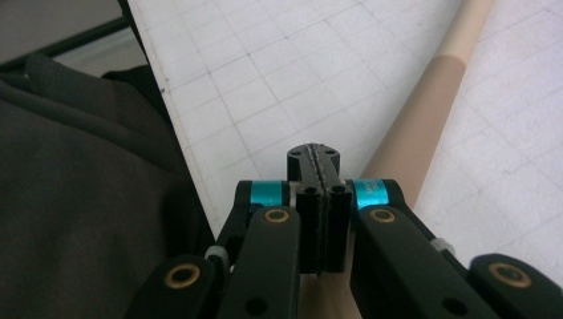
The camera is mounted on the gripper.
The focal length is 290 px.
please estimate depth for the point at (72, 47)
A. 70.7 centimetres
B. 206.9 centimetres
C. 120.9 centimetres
C
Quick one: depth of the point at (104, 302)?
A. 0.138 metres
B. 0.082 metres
A
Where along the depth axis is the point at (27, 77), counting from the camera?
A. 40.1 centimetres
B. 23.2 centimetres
B
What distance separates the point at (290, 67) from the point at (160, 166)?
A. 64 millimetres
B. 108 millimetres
B
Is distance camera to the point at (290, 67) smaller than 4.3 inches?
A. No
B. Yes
A
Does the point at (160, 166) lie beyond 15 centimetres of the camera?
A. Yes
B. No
A
